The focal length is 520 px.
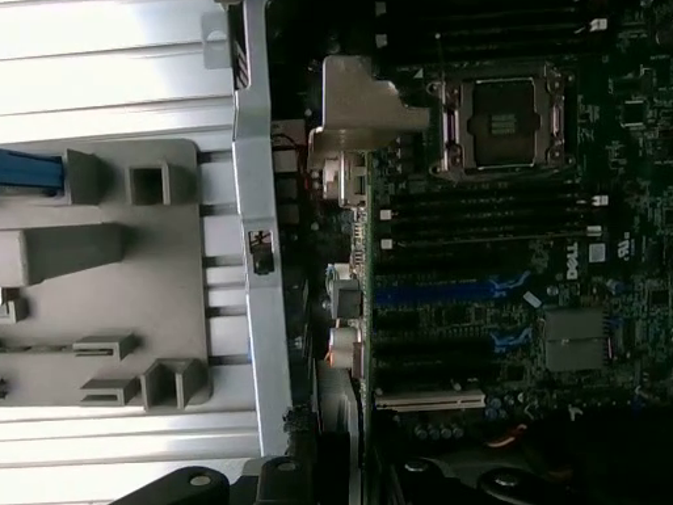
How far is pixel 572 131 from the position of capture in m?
0.374

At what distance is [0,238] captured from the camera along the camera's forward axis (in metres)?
0.250

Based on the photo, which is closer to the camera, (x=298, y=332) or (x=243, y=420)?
(x=298, y=332)

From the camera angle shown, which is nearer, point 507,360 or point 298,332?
point 298,332

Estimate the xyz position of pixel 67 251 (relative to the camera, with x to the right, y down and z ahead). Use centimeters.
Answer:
(-16.0, -0.1, 29.9)

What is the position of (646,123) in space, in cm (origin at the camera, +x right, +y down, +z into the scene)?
(21.7, -9.0, 37.5)

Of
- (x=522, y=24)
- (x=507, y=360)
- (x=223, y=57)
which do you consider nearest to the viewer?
(x=223, y=57)

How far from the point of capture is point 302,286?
0.986ft

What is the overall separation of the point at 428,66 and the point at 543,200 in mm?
124

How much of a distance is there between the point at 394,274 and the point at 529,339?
0.367 ft

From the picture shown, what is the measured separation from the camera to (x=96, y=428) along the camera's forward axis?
40.8 centimetres

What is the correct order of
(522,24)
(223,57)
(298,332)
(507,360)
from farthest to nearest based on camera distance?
1. (507,360)
2. (522,24)
3. (298,332)
4. (223,57)

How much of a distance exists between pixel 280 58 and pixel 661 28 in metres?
0.260

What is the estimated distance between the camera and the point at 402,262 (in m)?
0.378

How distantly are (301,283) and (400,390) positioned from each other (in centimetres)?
14.4

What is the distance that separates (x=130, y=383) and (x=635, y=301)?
15.21 inches

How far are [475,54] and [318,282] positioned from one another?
0.632ft

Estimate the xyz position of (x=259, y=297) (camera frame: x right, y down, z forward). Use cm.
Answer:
(-3.5, 2.0, 23.0)

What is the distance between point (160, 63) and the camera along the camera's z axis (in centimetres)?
38.3

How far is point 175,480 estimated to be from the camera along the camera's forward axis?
0.311 ft

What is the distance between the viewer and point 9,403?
398 millimetres

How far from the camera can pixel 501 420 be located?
0.388 meters
